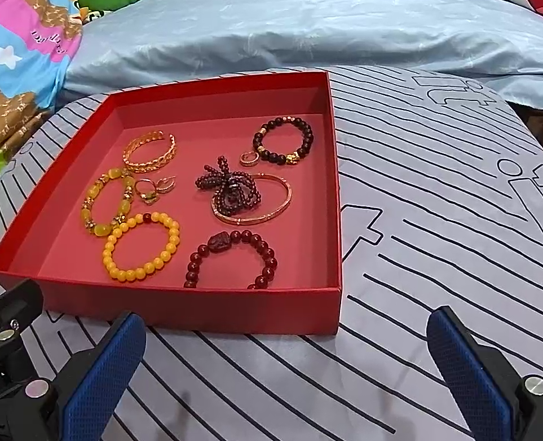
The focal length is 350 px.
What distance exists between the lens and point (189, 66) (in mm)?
513

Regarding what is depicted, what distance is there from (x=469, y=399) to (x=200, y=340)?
0.524 ft

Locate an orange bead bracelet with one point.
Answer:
(141,248)

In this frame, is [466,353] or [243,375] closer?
[466,353]

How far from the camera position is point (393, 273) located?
211 mm

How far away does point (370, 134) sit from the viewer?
0.315m

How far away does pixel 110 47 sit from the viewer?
0.541 m

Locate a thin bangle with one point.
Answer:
[288,199]

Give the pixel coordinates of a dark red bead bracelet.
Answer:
(232, 258)

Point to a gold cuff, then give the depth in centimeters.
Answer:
[150,152], 33.6 centimeters

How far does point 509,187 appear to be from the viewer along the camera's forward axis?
0.805 feet

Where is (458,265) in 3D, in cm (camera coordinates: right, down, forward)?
(12.2, 3.0, 20.6)

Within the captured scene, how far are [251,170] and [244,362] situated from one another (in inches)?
6.51

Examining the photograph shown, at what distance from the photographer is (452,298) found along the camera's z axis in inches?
7.53

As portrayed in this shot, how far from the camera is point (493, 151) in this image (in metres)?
0.280

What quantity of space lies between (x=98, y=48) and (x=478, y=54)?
683 millimetres

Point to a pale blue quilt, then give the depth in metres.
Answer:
(341, 18), 0.505 metres

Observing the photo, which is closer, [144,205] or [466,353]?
[466,353]

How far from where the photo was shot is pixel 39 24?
564 millimetres

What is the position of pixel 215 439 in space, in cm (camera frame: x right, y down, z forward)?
(-3.0, 11.4, 15.6)

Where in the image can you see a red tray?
(195, 317)

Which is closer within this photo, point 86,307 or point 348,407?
point 348,407

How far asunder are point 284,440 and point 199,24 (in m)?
0.632
